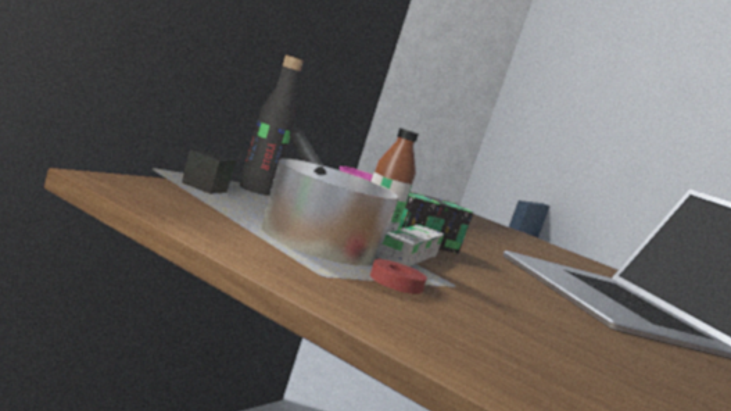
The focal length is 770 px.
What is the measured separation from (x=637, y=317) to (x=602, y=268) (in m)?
0.510

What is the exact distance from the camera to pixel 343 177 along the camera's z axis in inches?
44.69

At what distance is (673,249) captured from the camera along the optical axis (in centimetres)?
146.1

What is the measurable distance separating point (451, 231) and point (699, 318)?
42.0 centimetres

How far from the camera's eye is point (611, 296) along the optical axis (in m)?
1.322

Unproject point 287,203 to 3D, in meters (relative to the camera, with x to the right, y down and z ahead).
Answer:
(-0.101, -0.003, 0.994)

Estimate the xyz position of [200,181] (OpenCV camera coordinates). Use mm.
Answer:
(-253, -38, 1164)

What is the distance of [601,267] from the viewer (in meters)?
1.733

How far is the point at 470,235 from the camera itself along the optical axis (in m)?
1.593

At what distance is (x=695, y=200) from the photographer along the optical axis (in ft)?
4.921

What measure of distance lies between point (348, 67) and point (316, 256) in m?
1.076

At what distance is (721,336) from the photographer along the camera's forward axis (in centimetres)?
126.0

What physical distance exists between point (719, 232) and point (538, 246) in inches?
16.29

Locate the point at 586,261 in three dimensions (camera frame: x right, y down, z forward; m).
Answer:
(0.476, 0.124, 1.744)

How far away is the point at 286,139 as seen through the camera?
1292mm

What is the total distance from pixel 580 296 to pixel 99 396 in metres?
1.040

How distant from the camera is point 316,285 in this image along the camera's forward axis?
85.7cm
